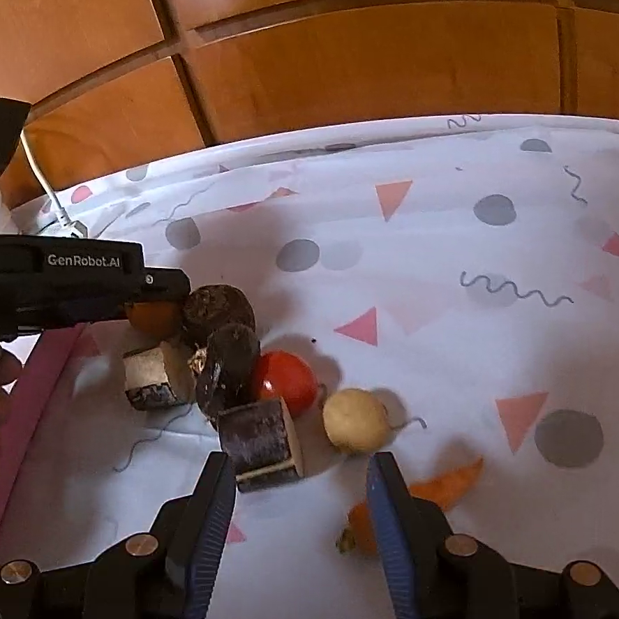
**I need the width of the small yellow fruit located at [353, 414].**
Approx. 2.5 cm

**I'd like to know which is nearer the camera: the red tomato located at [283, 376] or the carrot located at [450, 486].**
The carrot

